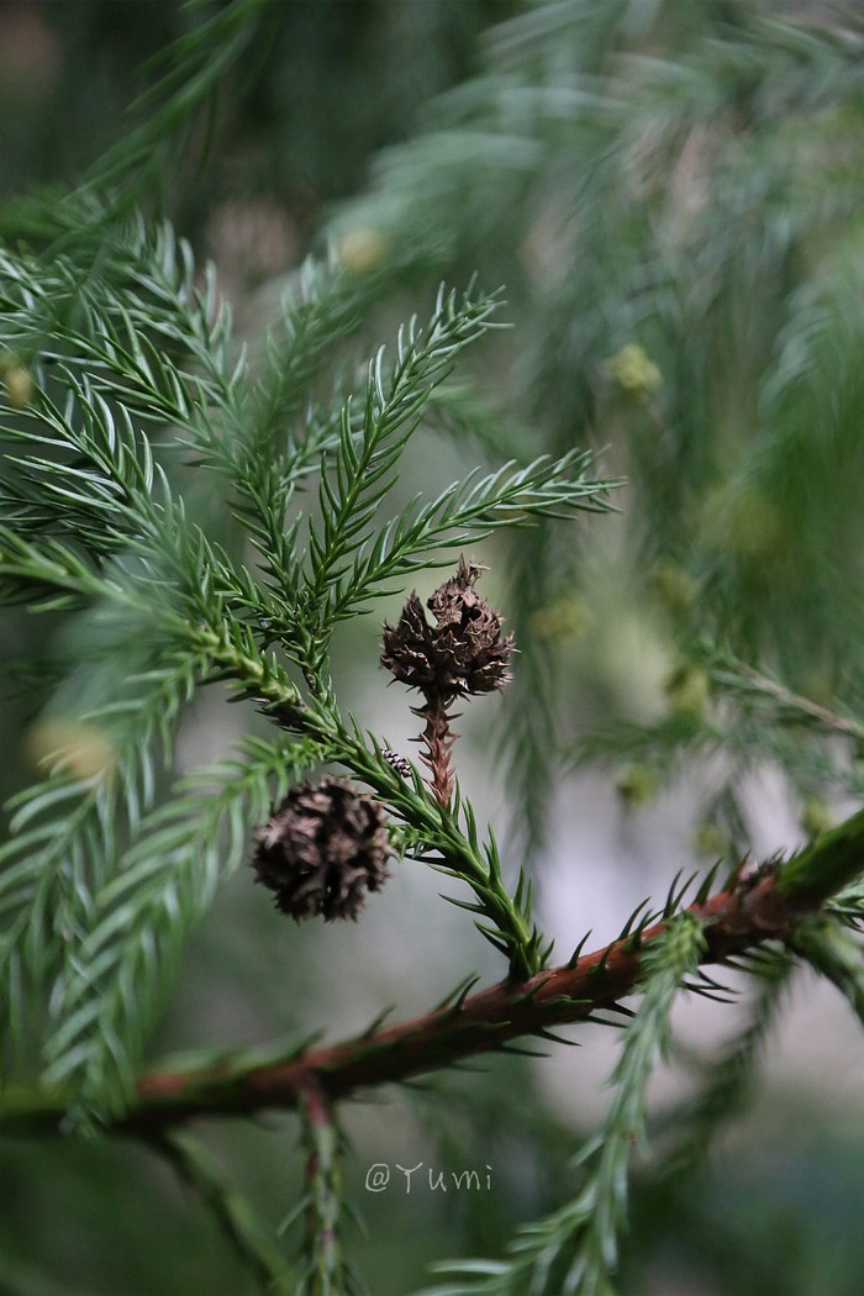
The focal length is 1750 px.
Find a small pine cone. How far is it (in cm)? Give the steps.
Position in the image: (449, 642)
Edge pixels: (401, 680), (491, 607)
Size in pixels = sqrt((491 - 401)**2 + (680 - 607)**2) = 116 px
True size ~ 1.6 cm
Depth = focal length * true size / size in pixels = 1750 * 1.6 / 116 = 24.1 cm
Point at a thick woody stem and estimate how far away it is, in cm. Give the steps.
Position in the image: (438, 748)
Edge pixels: (431, 696), (444, 805)
Size in pixels = sqrt((444 - 431)**2 + (805 - 696)**2) = 110 px
True size ~ 1.6 cm
Depth = focal length * true size / size in pixels = 1750 * 1.6 / 110 = 25.5 cm
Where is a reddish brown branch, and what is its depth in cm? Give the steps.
Position in the image: (464, 1018)
Edge pixels: (122, 1122), (801, 905)
Size in pixels = sqrt((801 - 122)**2 + (1122 - 905)**2) = 713 px
True size ~ 10.2 cm
Depth = focal length * true size / size in pixels = 1750 * 10.2 / 713 = 25.0 cm
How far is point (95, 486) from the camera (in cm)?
24.4
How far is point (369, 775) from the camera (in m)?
0.242
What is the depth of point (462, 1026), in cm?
24.9
